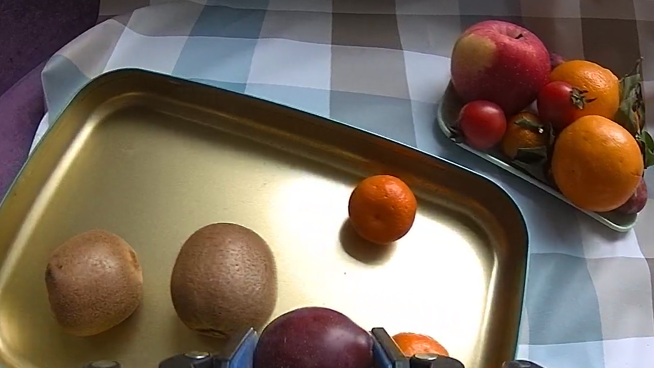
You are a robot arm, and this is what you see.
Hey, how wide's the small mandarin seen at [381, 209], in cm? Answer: Looks like 3.8 cm.
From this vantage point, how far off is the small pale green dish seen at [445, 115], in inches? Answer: 11.9 in, roughly.
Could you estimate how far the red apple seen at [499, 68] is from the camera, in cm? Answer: It's about 25.6 cm away.
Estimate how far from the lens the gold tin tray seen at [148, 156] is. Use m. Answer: Depth: 0.265 m.
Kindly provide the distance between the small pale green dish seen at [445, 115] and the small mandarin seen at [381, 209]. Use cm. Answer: It's about 12.2 cm.
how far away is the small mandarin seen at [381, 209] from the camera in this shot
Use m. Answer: Looks like 0.228 m.
